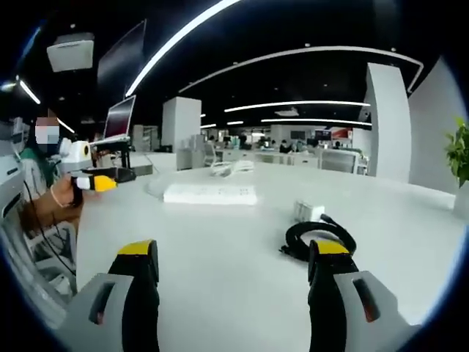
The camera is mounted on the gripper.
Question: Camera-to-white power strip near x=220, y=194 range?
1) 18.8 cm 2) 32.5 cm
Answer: 2

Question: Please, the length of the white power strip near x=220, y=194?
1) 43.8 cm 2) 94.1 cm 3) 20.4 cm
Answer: 3

